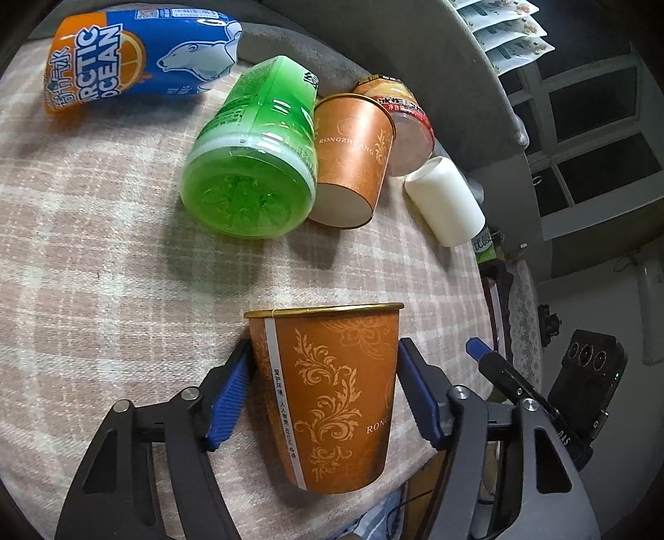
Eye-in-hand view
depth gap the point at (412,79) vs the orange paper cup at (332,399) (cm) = 16.3
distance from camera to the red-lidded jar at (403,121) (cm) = 17.9
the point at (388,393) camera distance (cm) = 9.6
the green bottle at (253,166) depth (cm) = 8.7
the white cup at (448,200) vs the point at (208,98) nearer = point at (208,98)
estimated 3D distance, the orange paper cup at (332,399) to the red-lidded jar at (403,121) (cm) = 20.8
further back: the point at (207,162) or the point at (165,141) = point at (165,141)
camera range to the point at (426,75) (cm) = 23.8
